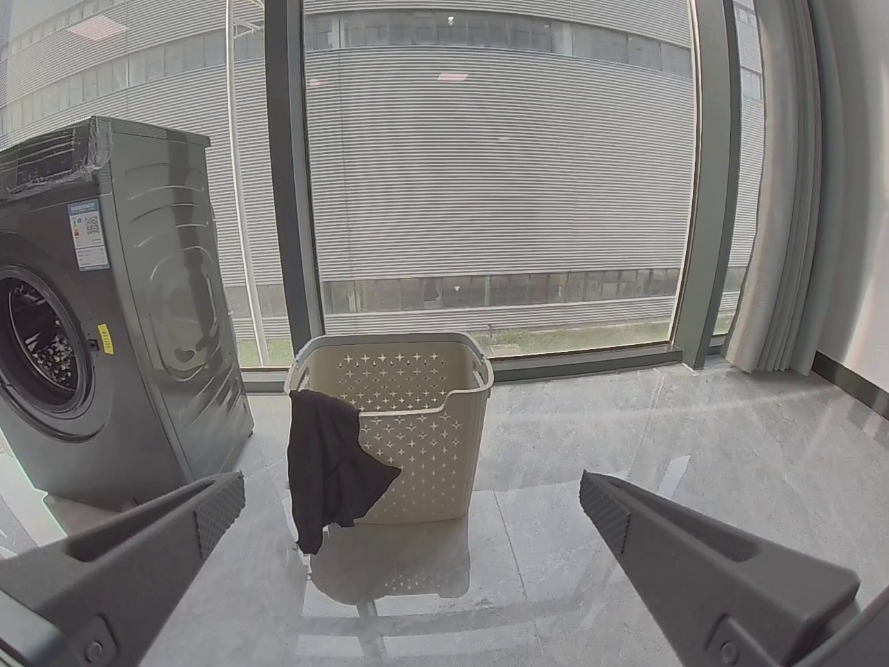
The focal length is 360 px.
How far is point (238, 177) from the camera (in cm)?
103.4
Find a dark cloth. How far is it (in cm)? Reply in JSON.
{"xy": [335, 479], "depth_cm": 59.3}
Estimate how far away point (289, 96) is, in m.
0.861
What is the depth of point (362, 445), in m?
0.621
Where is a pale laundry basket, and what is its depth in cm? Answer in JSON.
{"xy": [418, 390], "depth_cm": 85.5}
